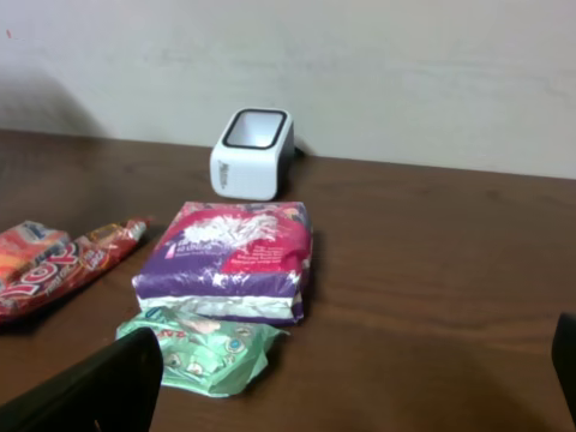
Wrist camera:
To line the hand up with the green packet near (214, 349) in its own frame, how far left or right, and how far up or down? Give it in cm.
8.8 centimetres left, 11.5 centimetres down
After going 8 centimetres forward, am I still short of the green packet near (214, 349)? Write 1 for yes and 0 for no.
1
